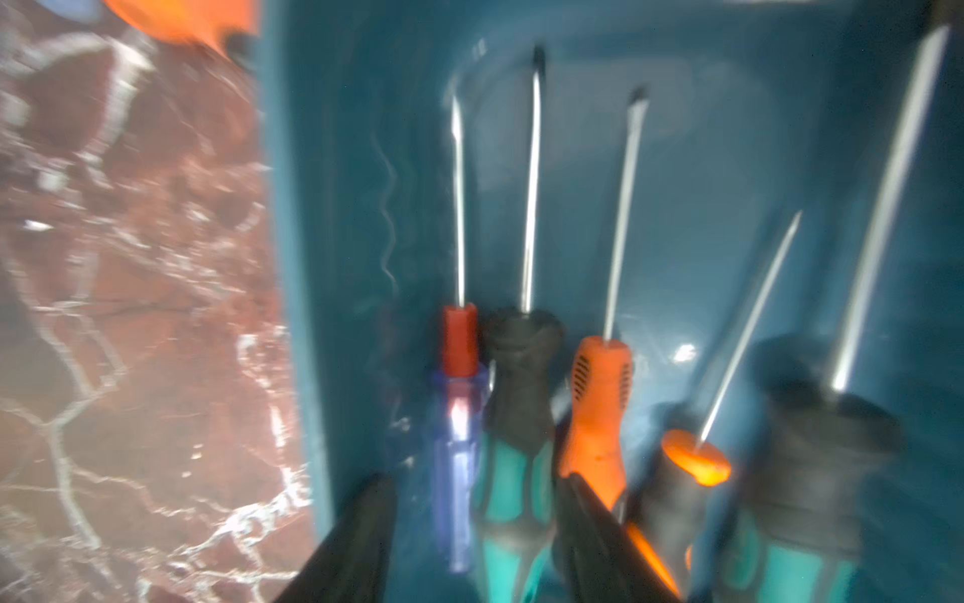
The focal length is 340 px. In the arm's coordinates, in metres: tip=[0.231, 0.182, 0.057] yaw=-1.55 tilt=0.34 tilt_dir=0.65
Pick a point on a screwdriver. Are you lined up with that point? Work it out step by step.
Screwdriver: pixel (513, 522)
Going straight down, the gripper lands at: (484, 460)
Error right in the picture ≈ 0.011 m
Error up in the picture ≈ -0.014 m
Picture right, in the arm's axes = (cos(yaw), sin(yaw)) = (cos(-1.55), sin(-1.55)) = (0.021, -1.000)
Picture up, in the arm's axes = (-sin(yaw), cos(yaw)) = (1.000, 0.021)
Move = error right × picture right + error up × picture up = 0.011 × (0.021, -1.000) + (-0.014) × (1.000, 0.021) = (-0.014, -0.011) m
Goal = tip + move = (0.231, 0.182) + (-0.014, -0.011) = (0.217, 0.171) m
Length of the move = √((-0.014)² + (-0.011)²) = 0.018 m
Lined up (within 0.02 m)? 0.018 < 0.02, so yes
